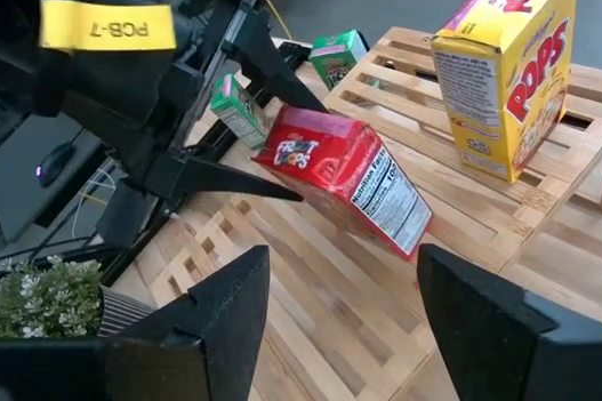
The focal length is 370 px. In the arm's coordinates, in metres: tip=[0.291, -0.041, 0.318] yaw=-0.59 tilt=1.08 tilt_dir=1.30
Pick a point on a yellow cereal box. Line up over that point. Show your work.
Yellow cereal box: pixel (503, 42)
Going straight down, the gripper lands at: (462, 364)
Offset right in the image ≈ 0.070 m
Offset up in the image ≈ 0.116 m
Image right, in the arm's axes = (cos(yaw), sin(yaw)) = (cos(-0.59), sin(-0.59)) = (0.831, -0.556)
Image up, in the arm's axes = (-sin(yaw), cos(yaw)) = (0.556, 0.831)
Move = offset right · image right + offset up · image up = 0.070 · (0.831, -0.556) + 0.116 · (0.556, 0.831) = (0.123, 0.057) m
Goal = tip + move = (0.291, -0.041) + (0.123, 0.057) = (0.414, 0.016) m
Distance to move = √(0.123² + 0.057²) = 0.136 m
Lined up before moving (within 0.02 m)? 0.136 ≥ 0.02, so no
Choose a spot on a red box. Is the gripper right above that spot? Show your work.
Red box: pixel (324, 153)
Going straight down, the gripper lands at: (462, 364)
Offset right in the image ≈ -0.026 m
Offset up in the image ≈ 0.082 m
Image right, in the arm's axes = (cos(yaw), sin(yaw)) = (cos(-0.59), sin(-0.59)) = (0.831, -0.556)
Image up, in the arm's axes = (-sin(yaw), cos(yaw)) = (0.556, 0.831)
Move = offset right · image right + offset up · image up = -0.026 · (0.831, -0.556) + 0.082 · (0.556, 0.831) = (0.024, 0.083) m
Goal = tip + move = (0.291, -0.041) + (0.024, 0.083) = (0.315, 0.042) m
Distance to move = √(0.024² + 0.083²) = 0.086 m
Lined up (within 0.02 m)? 0.086 ≥ 0.02, so no
